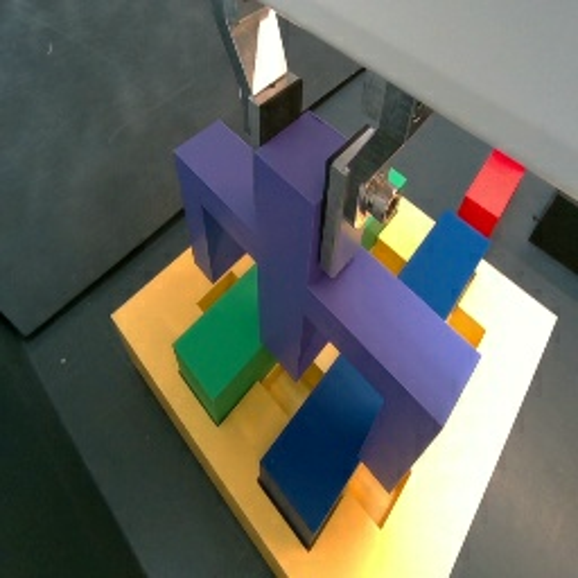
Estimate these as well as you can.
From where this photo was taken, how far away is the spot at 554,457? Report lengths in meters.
0.266 meters

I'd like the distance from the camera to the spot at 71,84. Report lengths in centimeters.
29.9 centimeters

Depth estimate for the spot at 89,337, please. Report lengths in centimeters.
29.8 centimeters

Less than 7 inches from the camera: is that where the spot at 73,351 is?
no

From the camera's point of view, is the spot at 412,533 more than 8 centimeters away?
yes

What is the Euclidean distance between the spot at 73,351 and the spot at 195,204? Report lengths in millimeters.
177 millimeters

